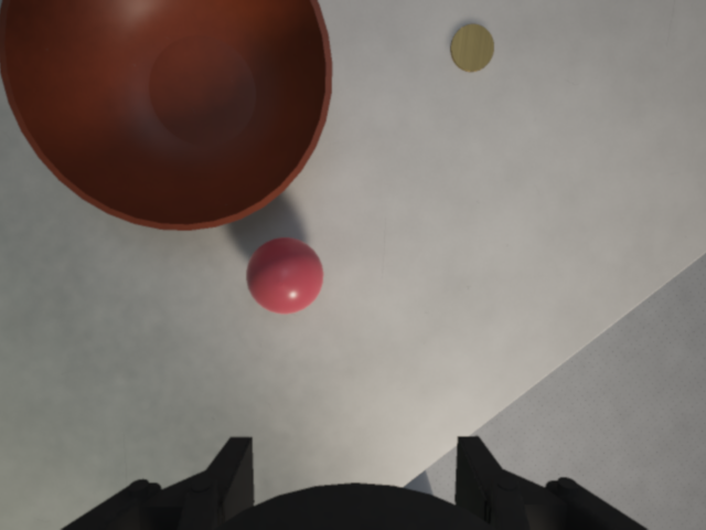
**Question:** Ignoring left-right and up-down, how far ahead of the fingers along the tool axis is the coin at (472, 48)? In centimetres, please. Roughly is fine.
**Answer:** 14 cm in the pointing direction.

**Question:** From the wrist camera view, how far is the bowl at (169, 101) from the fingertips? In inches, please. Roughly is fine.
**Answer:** 8 in in a straight line.

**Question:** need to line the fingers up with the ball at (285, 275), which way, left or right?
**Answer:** Left for the ball at (285, 275).

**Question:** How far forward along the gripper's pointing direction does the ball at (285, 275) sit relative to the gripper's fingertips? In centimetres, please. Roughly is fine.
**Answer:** About 9 cm along the axis.

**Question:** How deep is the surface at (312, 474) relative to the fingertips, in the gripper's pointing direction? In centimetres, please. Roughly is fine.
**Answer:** It's 14 cm.

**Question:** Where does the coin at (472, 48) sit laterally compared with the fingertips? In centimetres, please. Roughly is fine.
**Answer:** About 7 cm right, I think.

